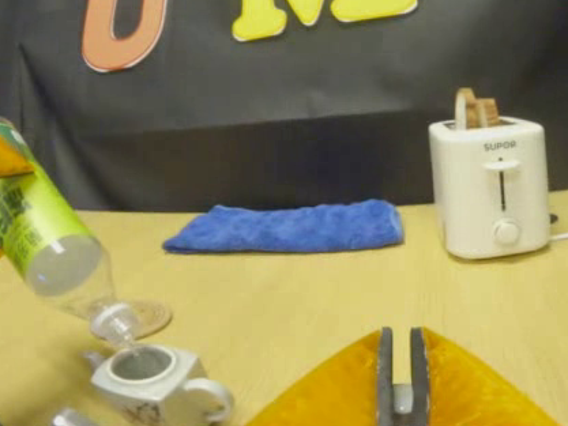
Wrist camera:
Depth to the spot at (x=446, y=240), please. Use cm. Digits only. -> 48.4
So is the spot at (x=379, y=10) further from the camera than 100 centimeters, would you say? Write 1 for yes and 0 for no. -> 0
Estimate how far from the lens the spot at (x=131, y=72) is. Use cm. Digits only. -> 86.7
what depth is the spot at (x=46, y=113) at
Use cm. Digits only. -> 102.7
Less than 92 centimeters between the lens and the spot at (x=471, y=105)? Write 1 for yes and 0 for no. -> 1
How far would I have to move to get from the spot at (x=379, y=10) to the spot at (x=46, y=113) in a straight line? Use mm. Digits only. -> 912
